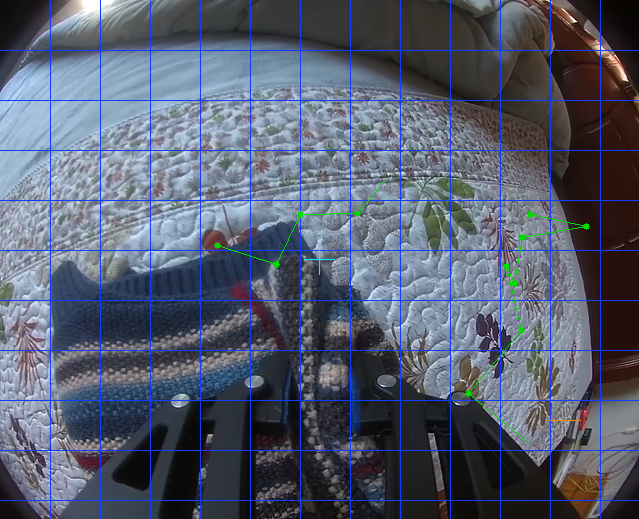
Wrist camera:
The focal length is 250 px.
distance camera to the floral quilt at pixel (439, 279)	22.4cm.
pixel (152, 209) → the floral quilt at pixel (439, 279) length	28.1cm.
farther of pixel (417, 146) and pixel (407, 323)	Pixel (417, 146).
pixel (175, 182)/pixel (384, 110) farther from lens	Pixel (384, 110).
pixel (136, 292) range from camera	14.4cm.
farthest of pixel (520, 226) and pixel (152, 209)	Pixel (520, 226).
